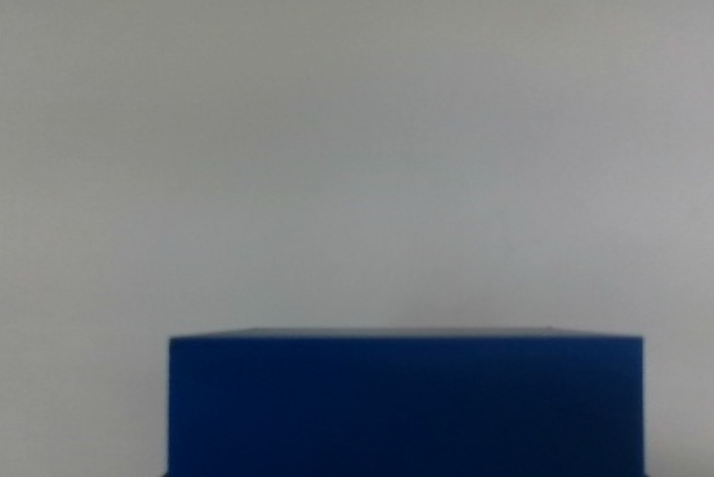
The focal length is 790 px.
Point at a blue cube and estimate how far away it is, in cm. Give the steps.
Location: (405, 465)
Endpoints: (168, 470), (643, 470)
Apparent span = 643 - 168 = 475 px
Real span ≈ 5.3 cm
Distance = focal length × real span / apparent span = 790 × 5.3 / 475 = 8.8 cm
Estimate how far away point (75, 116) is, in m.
0.258
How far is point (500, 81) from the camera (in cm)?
25.5
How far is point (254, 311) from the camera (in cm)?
25.5
